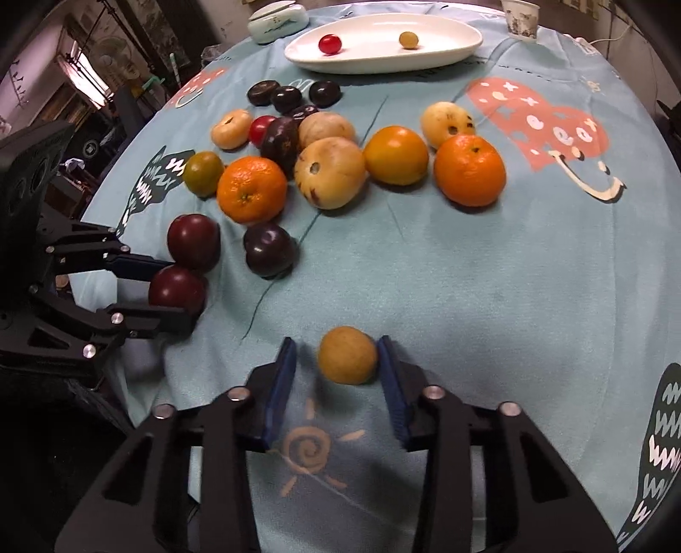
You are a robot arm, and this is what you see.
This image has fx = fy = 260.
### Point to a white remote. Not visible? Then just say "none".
none

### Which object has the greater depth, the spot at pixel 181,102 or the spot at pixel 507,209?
The spot at pixel 181,102.

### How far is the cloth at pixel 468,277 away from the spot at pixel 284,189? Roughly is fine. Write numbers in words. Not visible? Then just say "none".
Five inches.

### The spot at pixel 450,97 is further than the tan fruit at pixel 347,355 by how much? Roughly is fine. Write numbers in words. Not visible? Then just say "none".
Three inches.

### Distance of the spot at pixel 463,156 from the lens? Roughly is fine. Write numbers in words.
Five inches.

